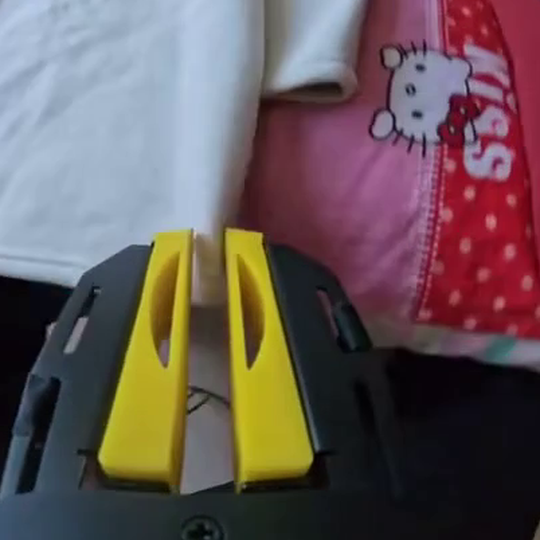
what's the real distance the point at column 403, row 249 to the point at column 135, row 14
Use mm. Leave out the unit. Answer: 368
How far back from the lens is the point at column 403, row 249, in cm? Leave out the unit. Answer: 28.8
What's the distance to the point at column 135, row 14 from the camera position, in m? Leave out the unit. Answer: 0.340
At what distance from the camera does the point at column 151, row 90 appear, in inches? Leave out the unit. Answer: 12.8
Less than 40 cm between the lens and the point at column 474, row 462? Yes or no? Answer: Yes.
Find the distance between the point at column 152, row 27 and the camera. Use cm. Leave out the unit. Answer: 33.3
